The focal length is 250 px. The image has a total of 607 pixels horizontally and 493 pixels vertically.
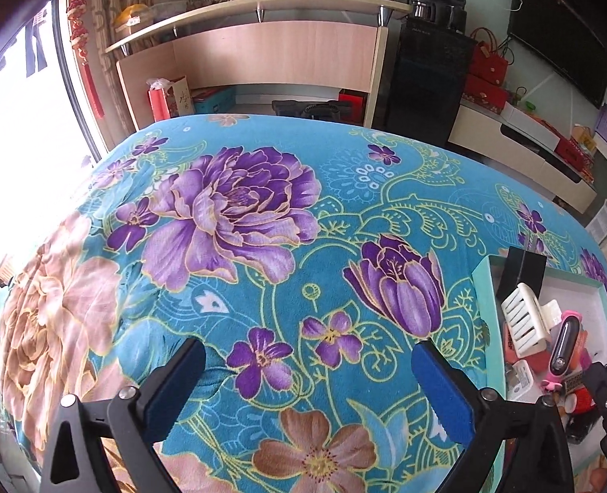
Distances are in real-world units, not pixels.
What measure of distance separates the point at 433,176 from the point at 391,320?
20.5cm

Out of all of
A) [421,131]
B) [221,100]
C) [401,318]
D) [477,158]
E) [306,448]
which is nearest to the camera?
[306,448]

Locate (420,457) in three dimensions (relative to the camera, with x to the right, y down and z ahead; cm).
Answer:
(7.8, 13.7, 10.4)

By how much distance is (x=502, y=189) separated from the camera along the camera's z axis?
276 millimetres

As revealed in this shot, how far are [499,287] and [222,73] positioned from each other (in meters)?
1.623

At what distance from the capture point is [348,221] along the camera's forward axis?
0.227 meters

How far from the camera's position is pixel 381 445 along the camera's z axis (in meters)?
0.113

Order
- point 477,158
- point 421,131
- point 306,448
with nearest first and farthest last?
point 306,448 < point 421,131 < point 477,158

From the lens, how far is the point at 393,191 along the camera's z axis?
0.255 metres

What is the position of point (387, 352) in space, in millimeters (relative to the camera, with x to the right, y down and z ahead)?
(60, 74, 155)

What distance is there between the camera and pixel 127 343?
14.8 centimetres

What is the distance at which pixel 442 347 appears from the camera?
0.513 ft

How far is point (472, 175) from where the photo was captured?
28.9cm

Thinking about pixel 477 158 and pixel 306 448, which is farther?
pixel 477 158

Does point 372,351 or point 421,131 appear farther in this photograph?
point 421,131

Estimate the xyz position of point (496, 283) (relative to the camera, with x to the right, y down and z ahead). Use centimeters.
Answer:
(19.0, 3.1, 18.7)

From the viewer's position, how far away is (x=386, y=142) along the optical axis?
0.314 m

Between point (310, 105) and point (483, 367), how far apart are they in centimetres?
101.1

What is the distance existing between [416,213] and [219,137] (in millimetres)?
290

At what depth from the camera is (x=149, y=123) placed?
108.4 centimetres

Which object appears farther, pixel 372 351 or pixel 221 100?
pixel 221 100

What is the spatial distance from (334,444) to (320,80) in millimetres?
1461

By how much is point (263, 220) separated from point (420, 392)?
0.643 feet
